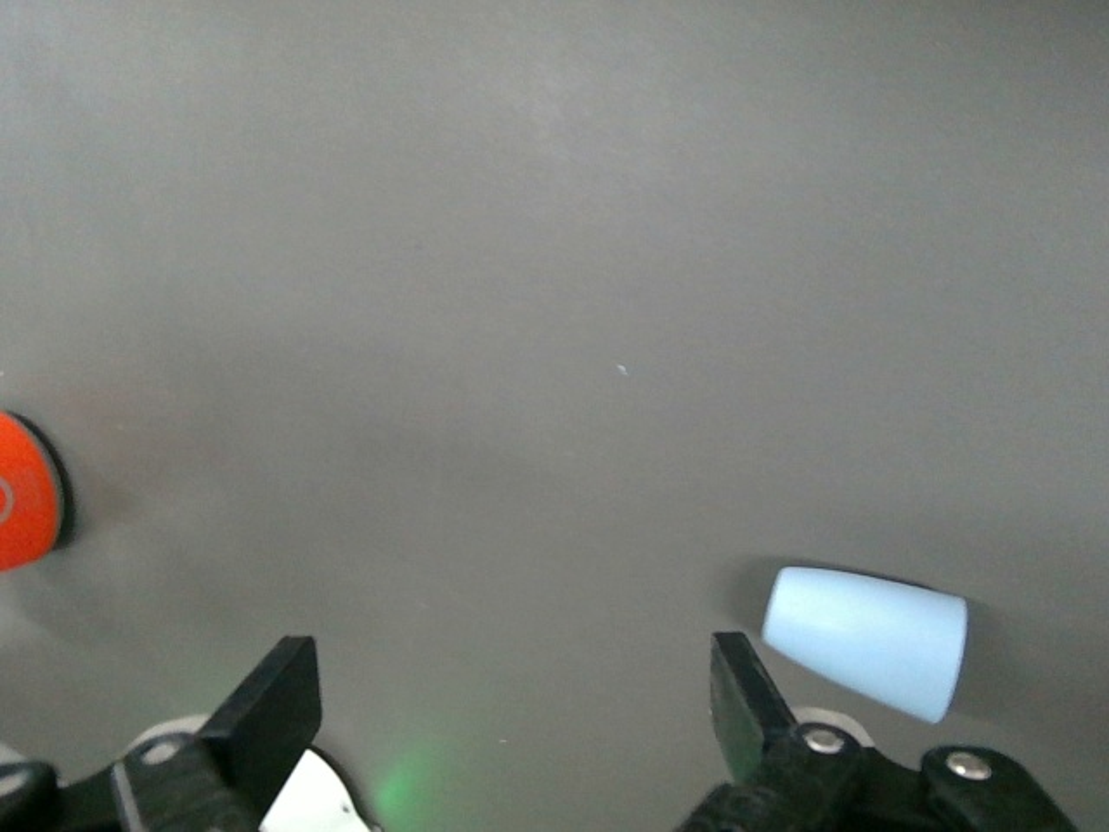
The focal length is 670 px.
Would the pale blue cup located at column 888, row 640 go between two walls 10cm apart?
Yes.
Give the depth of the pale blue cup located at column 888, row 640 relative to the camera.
Looks like 39.0cm.
